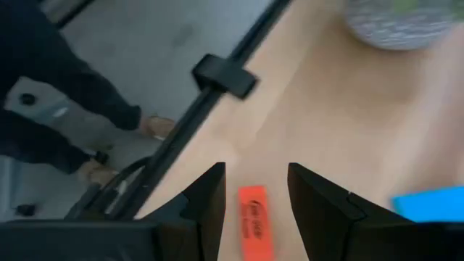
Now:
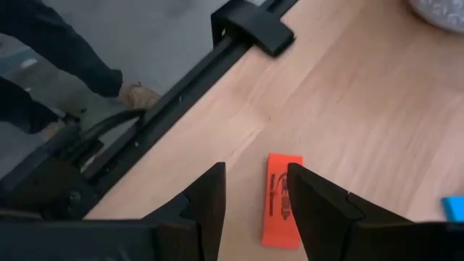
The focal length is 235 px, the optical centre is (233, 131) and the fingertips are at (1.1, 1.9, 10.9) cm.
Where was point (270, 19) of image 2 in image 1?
[236, 69]
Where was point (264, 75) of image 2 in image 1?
[236, 114]
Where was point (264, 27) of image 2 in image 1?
[232, 77]
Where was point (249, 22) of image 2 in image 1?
[219, 74]
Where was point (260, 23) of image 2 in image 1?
[228, 74]
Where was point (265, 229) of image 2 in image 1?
[243, 248]
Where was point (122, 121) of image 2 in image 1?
[131, 172]
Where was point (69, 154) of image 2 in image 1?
[96, 205]
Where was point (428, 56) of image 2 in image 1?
[372, 76]
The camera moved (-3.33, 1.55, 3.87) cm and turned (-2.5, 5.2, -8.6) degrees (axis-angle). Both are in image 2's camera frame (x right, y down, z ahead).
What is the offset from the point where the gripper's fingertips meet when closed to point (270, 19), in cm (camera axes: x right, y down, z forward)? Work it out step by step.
Same point in image 1: (236, 69)
Lens distortion: small
With the camera's turn undone = (236, 69) rotated by (2.5, -5.2, 8.6) degrees = (225, 57)
Parallax in x = 225 - 270 = -45 px
Pixels from centre = 225 - 233 = -8 px
Depth = (focal length * move right - pixels from centre * move ahead) / parallax = (235 * (-3.33) - (-8) * 3.87) / (-45) = (-782.55 - (-30.96)) / (-45) = -751.59 / (-45) = 16.7 cm
Right of the camera = (x - centre x) * depth / focal length = (270 - 233) * 16.7 / 235 = 2.6 cm
Down from the camera = (y - centre y) * depth / focal length = (19 - 131) * 16.7 / 235 = -8.0 cm
Offset = (right, down, depth) - fingertips = (2.6, -8.0, 16.7) - (1.1, 1.9, 10.9) = (1.5, -9.9, 5.8) cm
If I closed now, would that point be between the fingertips? no
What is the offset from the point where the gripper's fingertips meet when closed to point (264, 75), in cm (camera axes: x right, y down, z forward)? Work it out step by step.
Same point in image 1: (236, 114)
Lens distortion: small
With the camera's turn undone = (236, 114) rotated by (2.5, -5.2, 8.6) degrees = (218, 103)
Parallax in x = 218 - 264 = -46 px
Pixels from centre = 218 - 233 = -15 px
Depth = (focal length * move right - pixels from centre * move ahead) / parallax = (235 * (-3.33) - (-15) * 3.87) / (-46) = (-782.55 - (-58.05)) / (-46) = -724.5 / (-46) = 15.8 cm
Right of the camera = (x - centre x) * depth / focal length = (264 - 233) * 15.8 / 235 = 2.1 cm
Down from the camera = (y - centre y) * depth / focal length = (75 - 131) * 15.8 / 235 = -3.8 cm
Offset = (right, down, depth) - fingertips = (2.1, -3.8, 15.8) - (1.1, 1.9, 10.9) = (1.0, -5.7, 4.9) cm
If I closed now, would that point be between the fingertips? no
